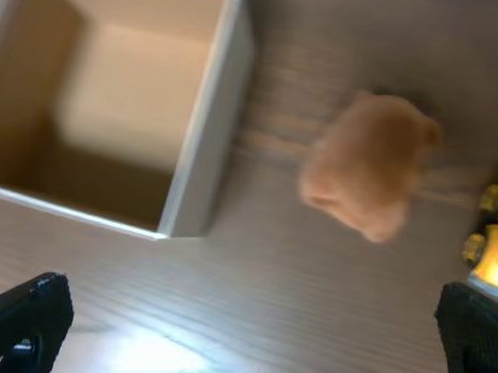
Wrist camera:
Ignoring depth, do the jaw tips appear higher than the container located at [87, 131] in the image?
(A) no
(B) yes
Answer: A
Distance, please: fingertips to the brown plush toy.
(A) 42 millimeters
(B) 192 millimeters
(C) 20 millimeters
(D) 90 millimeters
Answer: B
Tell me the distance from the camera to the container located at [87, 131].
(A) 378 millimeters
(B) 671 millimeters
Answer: A
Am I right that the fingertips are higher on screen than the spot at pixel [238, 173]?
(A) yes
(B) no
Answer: B
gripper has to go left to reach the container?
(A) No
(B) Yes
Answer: B
